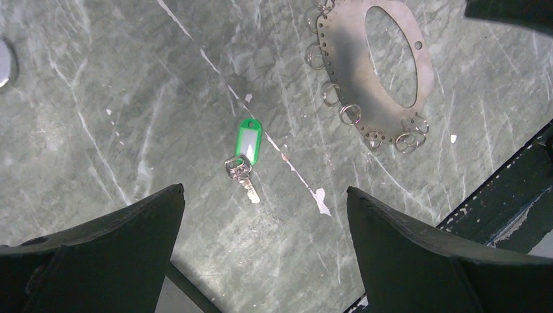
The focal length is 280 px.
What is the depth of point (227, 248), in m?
0.286
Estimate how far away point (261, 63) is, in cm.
27.6
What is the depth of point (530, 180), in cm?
35.4
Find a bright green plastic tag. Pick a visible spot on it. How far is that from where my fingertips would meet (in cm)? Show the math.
Where the fingertips would meet: pixel (264, 191), depth ≈ 14.9 cm
Bright green plastic tag: pixel (250, 130), depth ≈ 27.8 cm
Ahead = object depth - fingertip depth = 27.8 - 14.9 = 12.9 cm
Right of the fingertips ≈ -1.9 cm
Down from the fingertips ≈ -4.5 cm
Straight-line distance = √(ahead² + right² + down²) = √(12.9² + (-1.9)² + (-4.5)²) = 13.8 cm
